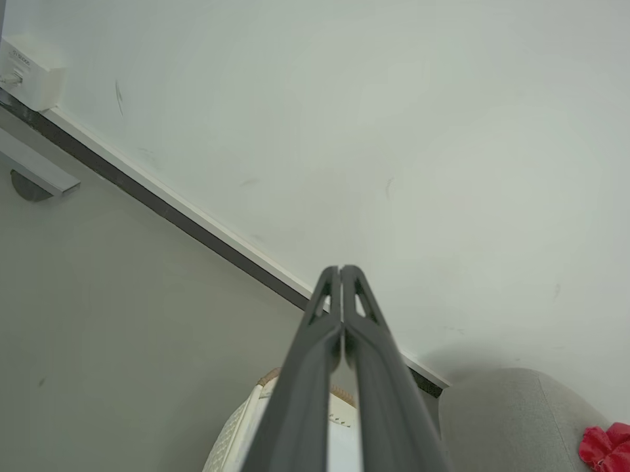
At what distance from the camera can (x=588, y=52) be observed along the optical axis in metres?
0.421

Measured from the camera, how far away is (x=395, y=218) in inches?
24.06

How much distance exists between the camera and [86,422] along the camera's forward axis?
1.320 ft

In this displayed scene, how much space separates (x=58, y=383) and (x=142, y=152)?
42.0 centimetres

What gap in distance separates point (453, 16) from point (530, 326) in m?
0.645

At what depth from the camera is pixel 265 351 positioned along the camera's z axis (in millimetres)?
636

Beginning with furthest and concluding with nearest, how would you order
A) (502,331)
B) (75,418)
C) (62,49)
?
(502,331)
(62,49)
(75,418)

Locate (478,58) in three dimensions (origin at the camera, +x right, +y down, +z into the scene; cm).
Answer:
(23.9, -26.0, 45.5)

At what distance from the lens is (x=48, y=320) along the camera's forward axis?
0.455 m

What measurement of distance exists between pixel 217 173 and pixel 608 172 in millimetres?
692

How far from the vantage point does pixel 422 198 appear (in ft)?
1.903

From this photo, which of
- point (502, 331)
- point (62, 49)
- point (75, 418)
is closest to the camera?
point (75, 418)

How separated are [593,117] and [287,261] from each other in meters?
0.603

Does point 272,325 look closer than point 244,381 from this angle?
No

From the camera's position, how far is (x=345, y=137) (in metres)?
0.551

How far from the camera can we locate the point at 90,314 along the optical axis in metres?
0.493

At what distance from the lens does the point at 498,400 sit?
571 millimetres

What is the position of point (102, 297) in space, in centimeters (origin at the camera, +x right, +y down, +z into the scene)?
(-34.1, 9.9, 52.2)

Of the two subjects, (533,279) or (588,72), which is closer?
(588,72)

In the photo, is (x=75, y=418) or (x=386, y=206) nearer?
(x=75, y=418)

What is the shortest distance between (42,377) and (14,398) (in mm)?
35

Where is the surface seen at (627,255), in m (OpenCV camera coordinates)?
(0.598, 0.036, 0.554)

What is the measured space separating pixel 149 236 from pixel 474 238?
642 millimetres
